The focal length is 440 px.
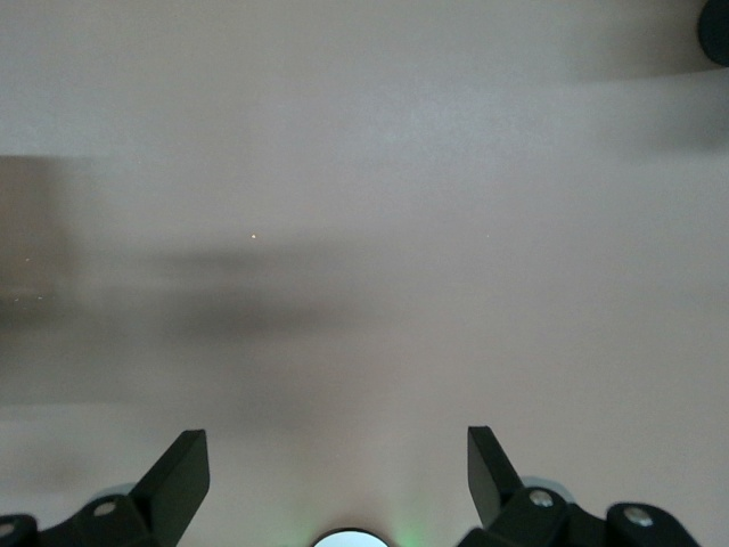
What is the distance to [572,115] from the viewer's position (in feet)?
1.814

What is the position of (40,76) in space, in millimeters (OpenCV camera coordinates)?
(-407, -247, 544)

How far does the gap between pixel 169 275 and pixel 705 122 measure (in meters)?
0.727

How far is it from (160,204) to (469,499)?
0.624 metres

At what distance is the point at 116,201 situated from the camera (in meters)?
0.577

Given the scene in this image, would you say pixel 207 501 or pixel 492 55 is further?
pixel 207 501

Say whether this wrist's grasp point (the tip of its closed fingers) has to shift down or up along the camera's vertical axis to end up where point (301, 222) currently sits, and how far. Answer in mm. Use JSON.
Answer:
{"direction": "up", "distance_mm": 129}

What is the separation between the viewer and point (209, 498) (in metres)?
0.677

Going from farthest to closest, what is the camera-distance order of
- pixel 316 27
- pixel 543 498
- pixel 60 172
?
pixel 60 172 → pixel 316 27 → pixel 543 498

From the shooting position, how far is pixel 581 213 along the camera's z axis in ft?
1.903

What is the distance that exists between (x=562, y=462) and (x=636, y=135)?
1.560 ft

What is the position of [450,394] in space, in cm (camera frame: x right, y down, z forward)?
(12.0, 17.3, 63.7)

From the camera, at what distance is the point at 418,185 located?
1.879 feet

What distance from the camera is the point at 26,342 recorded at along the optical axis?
2.036 feet

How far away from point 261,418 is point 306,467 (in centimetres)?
10.4

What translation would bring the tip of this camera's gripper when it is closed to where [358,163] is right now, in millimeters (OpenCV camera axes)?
(-1, -203, 403)

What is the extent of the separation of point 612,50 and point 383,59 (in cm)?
28.2

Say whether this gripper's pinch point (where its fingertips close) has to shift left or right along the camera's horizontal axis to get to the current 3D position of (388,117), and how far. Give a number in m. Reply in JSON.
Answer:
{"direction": "right", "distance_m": 0.038}

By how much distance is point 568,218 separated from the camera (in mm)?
581

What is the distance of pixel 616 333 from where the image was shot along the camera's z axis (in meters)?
0.616

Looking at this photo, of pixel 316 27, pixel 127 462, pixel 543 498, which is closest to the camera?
pixel 543 498

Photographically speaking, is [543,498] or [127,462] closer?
[543,498]

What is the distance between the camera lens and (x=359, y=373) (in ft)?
2.067

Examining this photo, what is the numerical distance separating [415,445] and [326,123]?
0.472 m

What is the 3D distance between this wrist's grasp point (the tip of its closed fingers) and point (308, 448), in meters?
0.537

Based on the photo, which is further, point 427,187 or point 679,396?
point 679,396

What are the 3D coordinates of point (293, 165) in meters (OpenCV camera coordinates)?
(-0.095, -0.141, 0.568)
